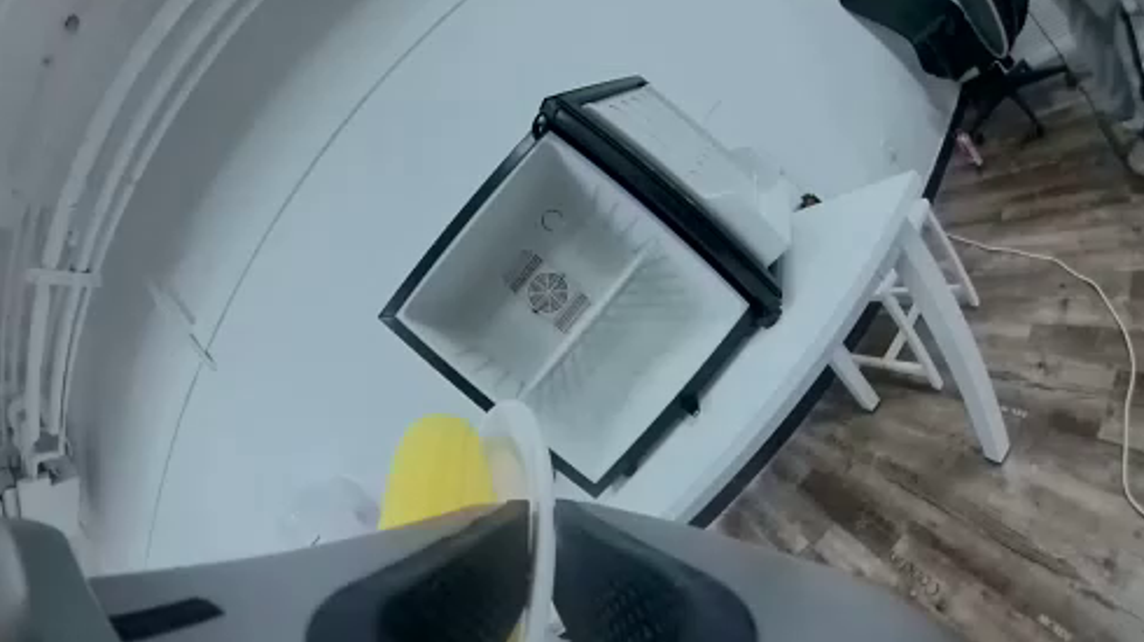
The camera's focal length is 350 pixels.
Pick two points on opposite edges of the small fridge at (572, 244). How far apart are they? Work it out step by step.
True size ≈ 46.6 cm
Edge pixels: (491, 178), (723, 367)
Size in pixels = √((723 - 491)² + (367 - 178)²) = 299 px
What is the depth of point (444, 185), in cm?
121.3
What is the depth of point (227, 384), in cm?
126.3
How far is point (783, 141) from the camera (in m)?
1.088
